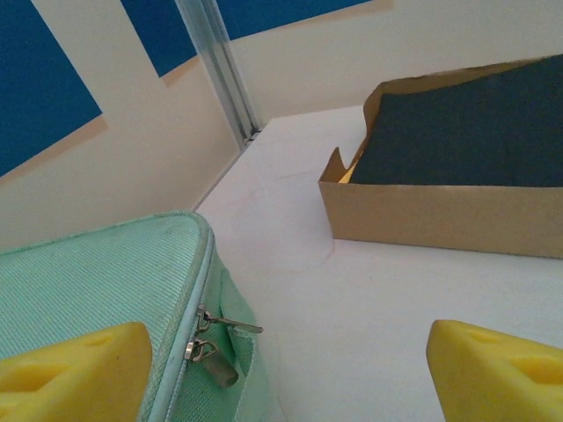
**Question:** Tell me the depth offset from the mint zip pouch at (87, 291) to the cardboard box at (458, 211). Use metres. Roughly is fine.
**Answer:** roughly 0.04 meters

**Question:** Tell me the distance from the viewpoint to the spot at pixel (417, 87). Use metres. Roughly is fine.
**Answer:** roughly 0.38 meters

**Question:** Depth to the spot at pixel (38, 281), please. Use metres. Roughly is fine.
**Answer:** roughly 0.21 meters

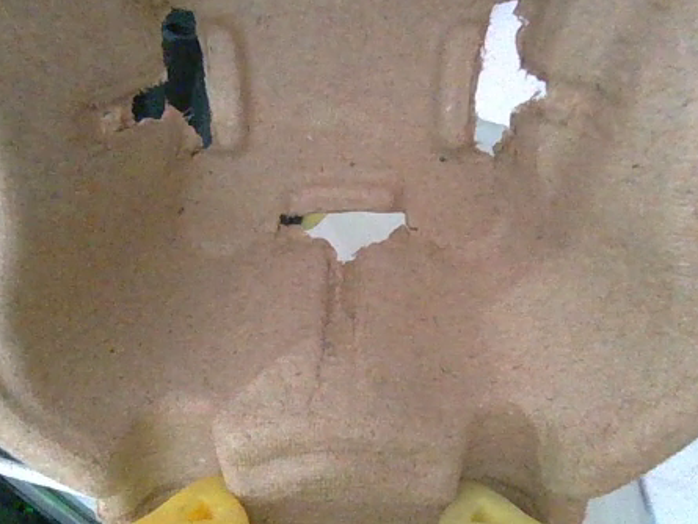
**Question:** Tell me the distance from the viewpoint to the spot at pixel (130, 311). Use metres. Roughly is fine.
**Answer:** roughly 0.09 meters

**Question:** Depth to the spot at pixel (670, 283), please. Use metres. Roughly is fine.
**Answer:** roughly 0.07 meters

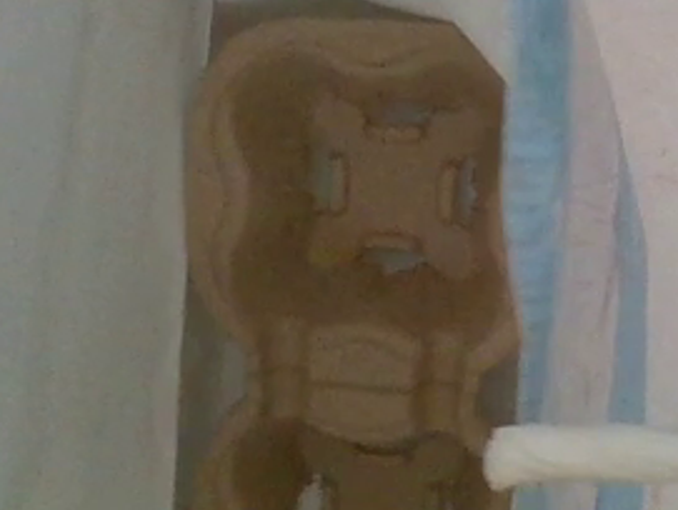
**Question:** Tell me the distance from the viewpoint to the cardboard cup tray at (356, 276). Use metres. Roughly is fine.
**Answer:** roughly 0.32 meters

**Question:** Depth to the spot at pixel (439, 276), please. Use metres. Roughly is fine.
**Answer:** roughly 0.32 meters

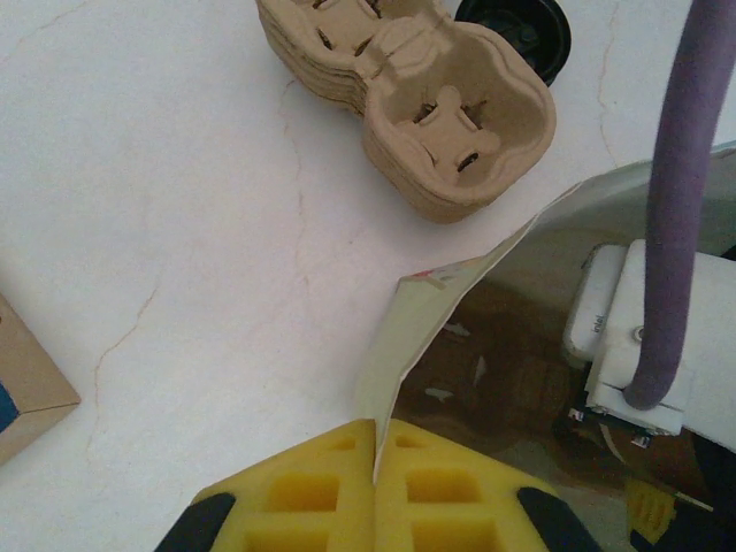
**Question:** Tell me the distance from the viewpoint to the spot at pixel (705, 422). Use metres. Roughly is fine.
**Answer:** roughly 0.12 meters

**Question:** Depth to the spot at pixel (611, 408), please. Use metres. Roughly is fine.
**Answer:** roughly 0.12 meters

